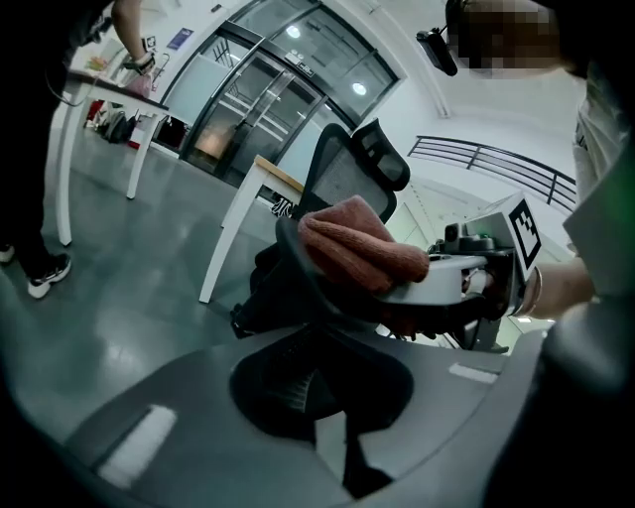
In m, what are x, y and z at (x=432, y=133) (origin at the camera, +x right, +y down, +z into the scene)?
(2.846, -2.903, 2.585)

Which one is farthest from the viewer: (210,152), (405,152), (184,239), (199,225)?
(405,152)

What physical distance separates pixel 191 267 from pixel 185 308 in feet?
0.950

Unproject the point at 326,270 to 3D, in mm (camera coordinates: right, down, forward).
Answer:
(9, 18, 137)

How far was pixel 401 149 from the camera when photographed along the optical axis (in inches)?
114.02

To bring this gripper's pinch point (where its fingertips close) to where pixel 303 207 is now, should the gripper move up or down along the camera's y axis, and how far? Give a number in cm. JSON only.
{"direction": "up", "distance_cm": 18.9}

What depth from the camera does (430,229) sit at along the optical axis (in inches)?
194.24

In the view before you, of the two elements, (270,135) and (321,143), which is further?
(270,135)

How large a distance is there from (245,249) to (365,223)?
4.335ft

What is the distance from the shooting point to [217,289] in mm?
766

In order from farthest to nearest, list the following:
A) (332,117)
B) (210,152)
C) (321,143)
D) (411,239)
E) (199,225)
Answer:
(411,239)
(332,117)
(210,152)
(199,225)
(321,143)

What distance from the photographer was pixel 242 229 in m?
1.512

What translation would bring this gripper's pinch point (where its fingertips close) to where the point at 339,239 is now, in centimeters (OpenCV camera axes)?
(1.1, -6.3, 1.3)

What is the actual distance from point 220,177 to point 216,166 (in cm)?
21.5

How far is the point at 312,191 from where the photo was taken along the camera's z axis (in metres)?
0.464

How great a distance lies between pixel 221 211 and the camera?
151.9 cm

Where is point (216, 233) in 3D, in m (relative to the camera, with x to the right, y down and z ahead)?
(-0.867, -0.150, 1.164)

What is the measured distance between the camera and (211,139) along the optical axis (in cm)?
194.4

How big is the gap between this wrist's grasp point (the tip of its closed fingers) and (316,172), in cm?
45.4

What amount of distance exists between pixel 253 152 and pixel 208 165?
2.806ft

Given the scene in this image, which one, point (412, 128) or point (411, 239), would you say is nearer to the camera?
point (412, 128)

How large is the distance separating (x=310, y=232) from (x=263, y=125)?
10.258ft

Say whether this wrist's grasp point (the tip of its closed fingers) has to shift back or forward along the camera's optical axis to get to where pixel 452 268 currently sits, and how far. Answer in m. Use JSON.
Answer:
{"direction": "back", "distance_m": 0.021}

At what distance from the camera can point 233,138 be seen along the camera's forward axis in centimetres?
207.9

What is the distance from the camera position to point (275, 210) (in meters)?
2.760

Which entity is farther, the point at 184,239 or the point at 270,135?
the point at 270,135

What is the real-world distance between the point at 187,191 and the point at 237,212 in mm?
1571
